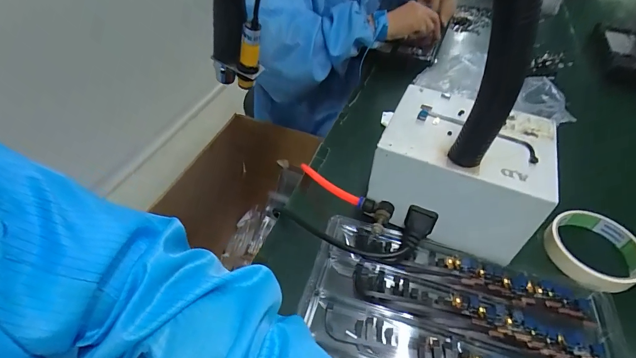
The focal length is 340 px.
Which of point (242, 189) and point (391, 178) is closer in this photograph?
point (391, 178)

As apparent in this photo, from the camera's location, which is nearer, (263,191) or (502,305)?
(502,305)

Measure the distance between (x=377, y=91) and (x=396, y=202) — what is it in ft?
0.859

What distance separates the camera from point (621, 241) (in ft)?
1.192

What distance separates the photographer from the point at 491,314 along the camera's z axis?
304mm

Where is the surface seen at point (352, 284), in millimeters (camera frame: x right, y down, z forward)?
(34, 104, 336)

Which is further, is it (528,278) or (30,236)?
(528,278)

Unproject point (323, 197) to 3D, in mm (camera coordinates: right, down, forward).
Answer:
(6, 21, 386)

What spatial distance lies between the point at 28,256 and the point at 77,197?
0.152 feet

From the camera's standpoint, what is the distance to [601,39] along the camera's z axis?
0.712m

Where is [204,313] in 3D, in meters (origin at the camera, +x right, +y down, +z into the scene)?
(-0.083, 0.098, 0.249)

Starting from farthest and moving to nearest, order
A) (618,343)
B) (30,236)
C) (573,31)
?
(573,31) > (618,343) > (30,236)

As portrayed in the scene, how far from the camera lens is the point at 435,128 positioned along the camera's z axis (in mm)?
344

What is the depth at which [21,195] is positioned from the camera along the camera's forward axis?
20.8cm

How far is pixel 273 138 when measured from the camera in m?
0.839

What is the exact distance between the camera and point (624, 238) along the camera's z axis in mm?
362

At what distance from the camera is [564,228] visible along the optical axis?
0.394 metres

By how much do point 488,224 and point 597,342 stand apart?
0.416 ft

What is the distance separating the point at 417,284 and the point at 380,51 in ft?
1.453

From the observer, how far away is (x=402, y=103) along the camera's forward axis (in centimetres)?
35.9

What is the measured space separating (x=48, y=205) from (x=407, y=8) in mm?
598

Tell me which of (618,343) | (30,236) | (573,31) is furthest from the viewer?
(573,31)

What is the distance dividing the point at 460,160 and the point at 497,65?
89 mm
